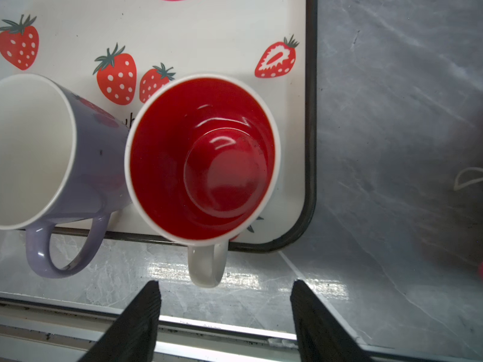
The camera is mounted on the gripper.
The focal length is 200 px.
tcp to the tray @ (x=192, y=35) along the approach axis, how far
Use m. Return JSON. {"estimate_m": 0.180}
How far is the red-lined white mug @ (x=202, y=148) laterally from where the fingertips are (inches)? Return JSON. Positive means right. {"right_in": -0.8}
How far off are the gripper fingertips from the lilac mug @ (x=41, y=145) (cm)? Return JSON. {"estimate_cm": 18.0}
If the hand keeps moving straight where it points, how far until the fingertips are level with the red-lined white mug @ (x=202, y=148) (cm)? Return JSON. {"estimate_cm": 10.2}
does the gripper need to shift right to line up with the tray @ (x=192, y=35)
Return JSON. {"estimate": false}
